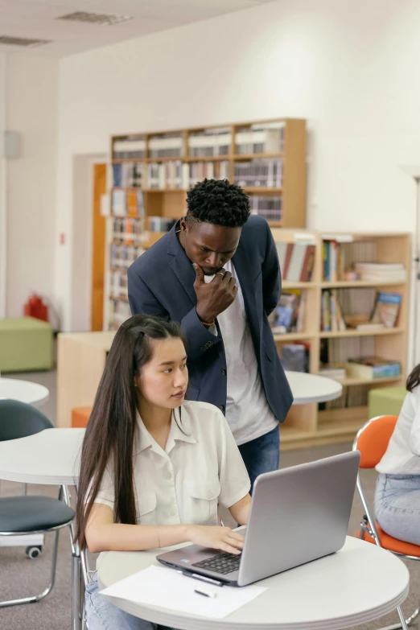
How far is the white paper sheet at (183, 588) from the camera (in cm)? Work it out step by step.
Edges: (101, 593), (266, 588)
Real size ≈ 30.8 cm
Size in pixels = √((266 − 101)² + (593 − 588)²) = 165 px
Focal length ≈ 850 px
Distance from the camera = focal length × real size ÷ size in pixels = 850 × 30.8 ÷ 165 = 158.7 cm
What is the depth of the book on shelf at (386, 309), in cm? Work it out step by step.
Edges: (392, 292), (384, 327)
Real size ≈ 25.8 cm
Size in pixels = √((392 − 384)² + (327 − 292)²) = 36 px
Distance from the camera = focal length × real size ÷ size in pixels = 850 × 25.8 ÷ 36 = 609.2 cm
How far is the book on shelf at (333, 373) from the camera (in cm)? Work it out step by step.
Edges: (319, 369), (346, 377)
Real size ≈ 19.4 cm
Size in pixels = √((346 − 319)² + (377 − 369)²) = 28 px
Distance from the camera = focal length × real size ÷ size in pixels = 850 × 19.4 ÷ 28 = 588.9 cm
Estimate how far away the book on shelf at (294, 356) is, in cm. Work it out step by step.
Edges: (295, 343), (295, 371)
Real size ≈ 19.2 cm
Size in pixels = 371 − 343 = 28 px
Distance from the camera = focal length × real size ÷ size in pixels = 850 × 19.2 ÷ 28 = 582.9 cm
